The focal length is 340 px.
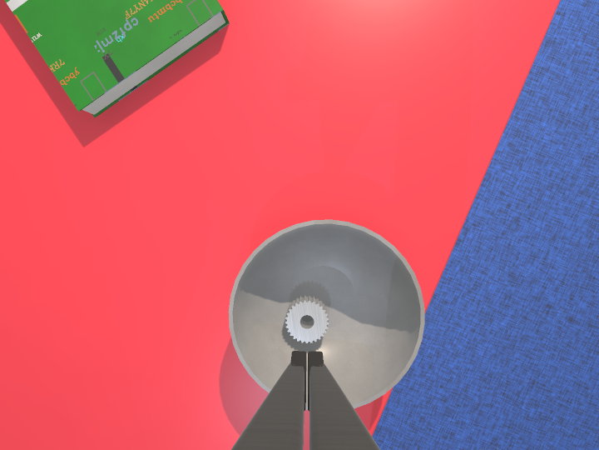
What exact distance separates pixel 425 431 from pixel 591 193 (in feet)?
2.976

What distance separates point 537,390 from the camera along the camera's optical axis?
1083 millimetres

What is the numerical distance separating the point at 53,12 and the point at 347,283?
1.100 feet

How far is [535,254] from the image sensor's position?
1.058 meters

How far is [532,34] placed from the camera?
0.290 m

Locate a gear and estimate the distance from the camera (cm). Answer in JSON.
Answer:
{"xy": [304, 327], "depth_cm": 29.0}

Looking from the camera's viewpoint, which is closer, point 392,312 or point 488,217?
point 392,312

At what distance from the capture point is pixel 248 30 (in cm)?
29.7

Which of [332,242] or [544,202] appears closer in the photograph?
[332,242]

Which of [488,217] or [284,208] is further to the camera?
[488,217]

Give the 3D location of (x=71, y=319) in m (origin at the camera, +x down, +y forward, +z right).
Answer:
(0.088, 0.318, -0.214)

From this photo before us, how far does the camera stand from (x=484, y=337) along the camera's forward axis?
1.079 meters

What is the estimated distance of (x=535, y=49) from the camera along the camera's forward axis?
0.290 meters

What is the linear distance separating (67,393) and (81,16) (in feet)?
1.104

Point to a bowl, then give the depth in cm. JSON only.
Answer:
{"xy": [351, 297], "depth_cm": 30.4}

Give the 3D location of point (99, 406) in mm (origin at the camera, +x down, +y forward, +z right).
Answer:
(172, 323, -190)

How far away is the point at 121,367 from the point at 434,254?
1.011ft

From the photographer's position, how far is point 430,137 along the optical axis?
297 millimetres

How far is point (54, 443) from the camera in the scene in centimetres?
32.6
